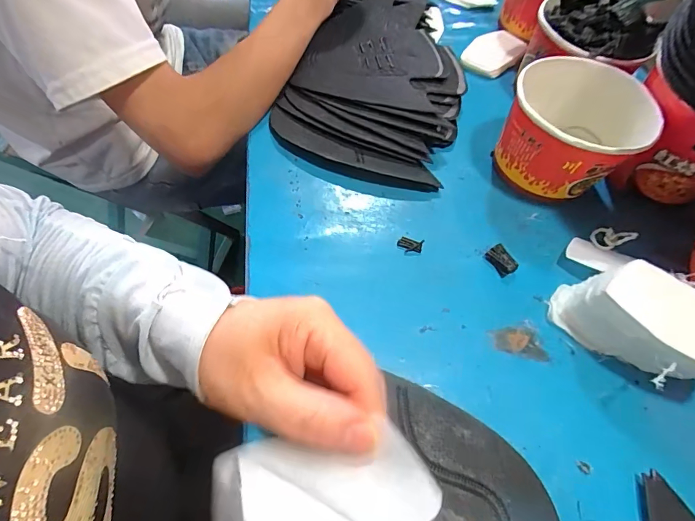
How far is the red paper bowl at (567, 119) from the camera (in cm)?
37.2
